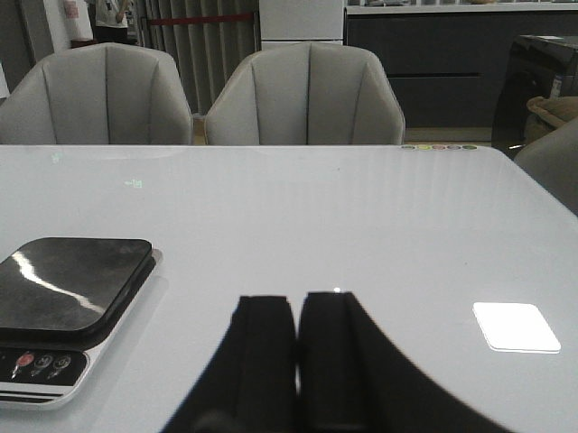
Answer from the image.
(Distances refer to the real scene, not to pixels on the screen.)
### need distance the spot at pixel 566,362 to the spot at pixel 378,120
Approximately 30.1 in

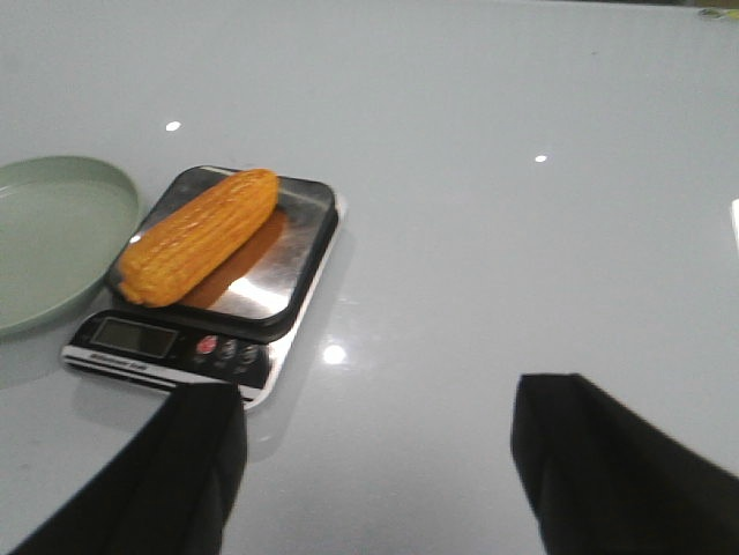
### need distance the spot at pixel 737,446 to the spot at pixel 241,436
Approximately 13.2 in

